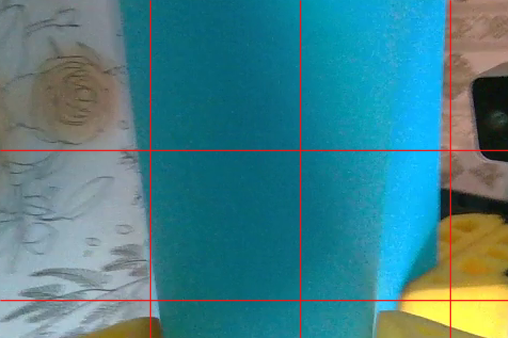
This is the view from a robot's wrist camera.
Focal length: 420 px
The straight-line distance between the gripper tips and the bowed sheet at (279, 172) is 4.0 centimeters.
